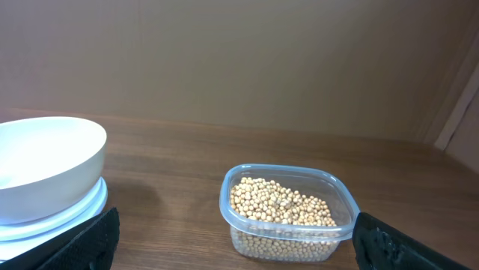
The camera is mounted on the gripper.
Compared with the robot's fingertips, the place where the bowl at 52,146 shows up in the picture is higher.
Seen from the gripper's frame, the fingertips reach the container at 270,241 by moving 3.6 centimeters right, 14.2 centimeters down and 11.9 centimeters forward.
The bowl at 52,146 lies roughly 37.5 centimeters from the fingertips.
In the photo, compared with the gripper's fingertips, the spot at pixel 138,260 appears lower.
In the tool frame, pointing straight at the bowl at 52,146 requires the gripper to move down.
